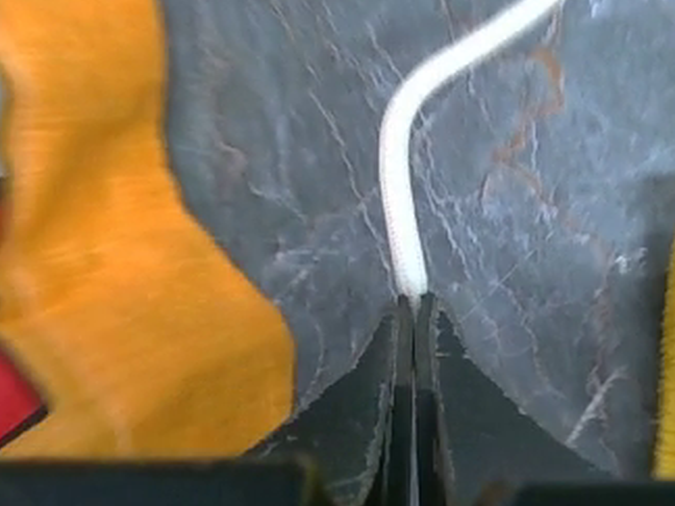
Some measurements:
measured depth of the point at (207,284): 189 millimetres
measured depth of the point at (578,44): 191 millimetres
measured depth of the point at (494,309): 207 millimetres
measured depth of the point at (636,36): 188 millimetres
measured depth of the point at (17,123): 164 millimetres
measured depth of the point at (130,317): 175 millimetres
